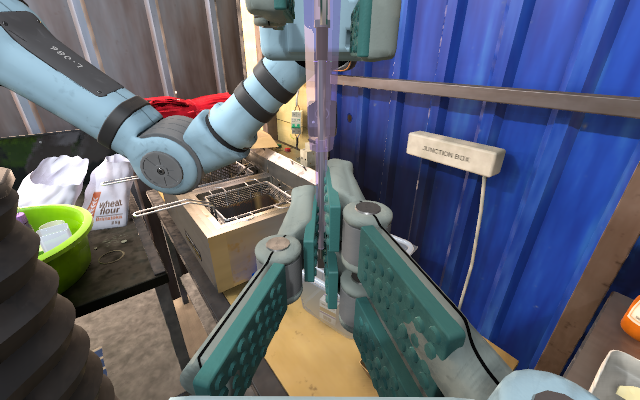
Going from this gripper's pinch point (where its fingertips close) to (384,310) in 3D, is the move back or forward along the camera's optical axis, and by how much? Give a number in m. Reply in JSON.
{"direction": "back", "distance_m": 0.059}

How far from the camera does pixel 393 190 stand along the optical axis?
90.9 centimetres

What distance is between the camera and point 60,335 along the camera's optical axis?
1.044 ft

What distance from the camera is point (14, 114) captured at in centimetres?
104.4

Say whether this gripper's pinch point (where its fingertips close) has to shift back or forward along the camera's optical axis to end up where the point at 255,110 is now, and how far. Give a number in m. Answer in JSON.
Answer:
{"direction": "forward", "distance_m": 0.194}

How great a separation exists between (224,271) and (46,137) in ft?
3.13

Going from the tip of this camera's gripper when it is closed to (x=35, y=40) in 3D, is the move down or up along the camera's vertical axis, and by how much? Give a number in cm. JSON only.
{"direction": "up", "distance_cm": 17.6}

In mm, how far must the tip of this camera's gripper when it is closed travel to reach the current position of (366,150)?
857

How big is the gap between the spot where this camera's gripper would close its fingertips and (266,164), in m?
0.95

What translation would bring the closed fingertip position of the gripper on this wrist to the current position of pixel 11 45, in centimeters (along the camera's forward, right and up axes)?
(16.2, -30.8, 16.2)

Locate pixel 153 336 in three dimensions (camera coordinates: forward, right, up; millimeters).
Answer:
(1106, -627, -514)

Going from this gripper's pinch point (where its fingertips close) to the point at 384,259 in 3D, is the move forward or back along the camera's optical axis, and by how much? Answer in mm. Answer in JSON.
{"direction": "back", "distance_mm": 62}

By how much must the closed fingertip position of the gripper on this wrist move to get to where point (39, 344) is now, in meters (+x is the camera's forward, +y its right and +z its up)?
(0.168, -0.285, -0.138)

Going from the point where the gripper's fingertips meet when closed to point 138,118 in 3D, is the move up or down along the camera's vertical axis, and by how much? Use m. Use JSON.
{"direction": "up", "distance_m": 0.104}

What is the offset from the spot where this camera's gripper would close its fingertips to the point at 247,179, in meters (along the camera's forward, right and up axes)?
(0.875, -0.249, 0.078)

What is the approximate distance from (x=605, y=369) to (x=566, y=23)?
535mm

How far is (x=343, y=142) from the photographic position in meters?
1.04

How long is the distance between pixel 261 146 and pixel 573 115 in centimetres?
83.2

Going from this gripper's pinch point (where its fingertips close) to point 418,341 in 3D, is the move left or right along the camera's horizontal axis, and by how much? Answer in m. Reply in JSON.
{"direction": "right", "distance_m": 0.018}

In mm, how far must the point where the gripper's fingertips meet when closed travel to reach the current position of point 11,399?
366
